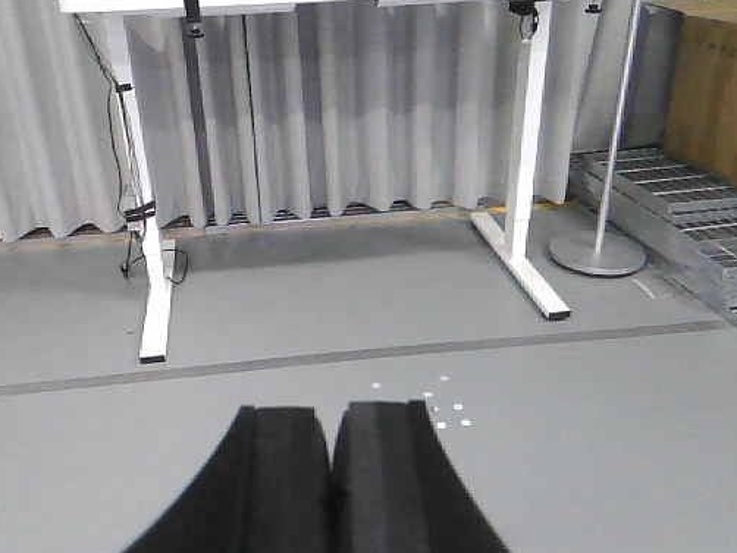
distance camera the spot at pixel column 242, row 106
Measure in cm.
218.3

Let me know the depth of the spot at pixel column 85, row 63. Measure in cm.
209.4

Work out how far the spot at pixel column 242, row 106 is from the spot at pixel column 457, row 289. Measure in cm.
85.3

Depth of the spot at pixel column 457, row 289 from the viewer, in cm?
203.1

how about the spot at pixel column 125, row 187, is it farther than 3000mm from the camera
No.

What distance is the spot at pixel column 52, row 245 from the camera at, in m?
2.276

